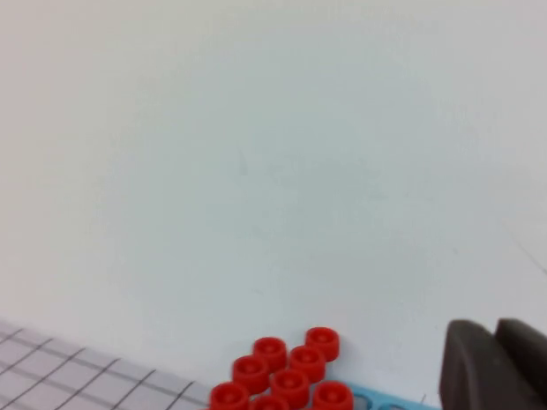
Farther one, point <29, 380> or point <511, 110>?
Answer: Point <29, 380> is the more distant one.
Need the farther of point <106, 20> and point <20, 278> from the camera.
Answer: That would be point <20, 278>.
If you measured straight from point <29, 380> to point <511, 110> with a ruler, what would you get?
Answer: They're about 19.9 inches apart.
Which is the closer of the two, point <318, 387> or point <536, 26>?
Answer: Point <536, 26> is nearer the lens.
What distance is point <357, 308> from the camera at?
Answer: Around 17.0 inches.
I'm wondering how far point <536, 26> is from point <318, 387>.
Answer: 10.6 inches
